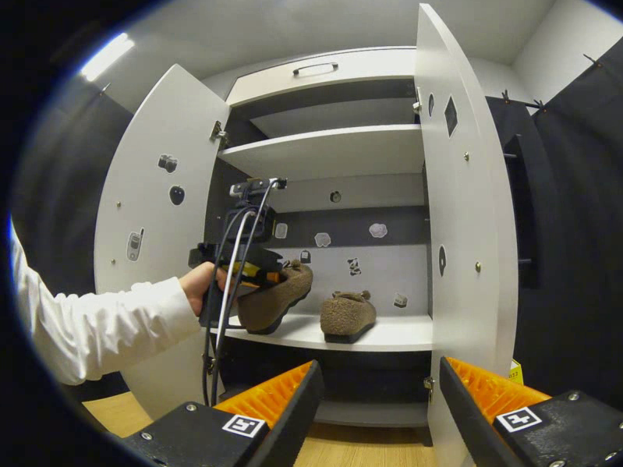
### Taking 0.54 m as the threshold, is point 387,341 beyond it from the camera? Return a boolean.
False

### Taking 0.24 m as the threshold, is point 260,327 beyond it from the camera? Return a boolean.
True

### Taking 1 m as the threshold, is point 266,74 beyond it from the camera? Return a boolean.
False

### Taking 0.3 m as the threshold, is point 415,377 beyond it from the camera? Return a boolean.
True

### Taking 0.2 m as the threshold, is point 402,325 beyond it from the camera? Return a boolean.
True

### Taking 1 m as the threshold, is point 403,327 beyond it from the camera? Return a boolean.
False

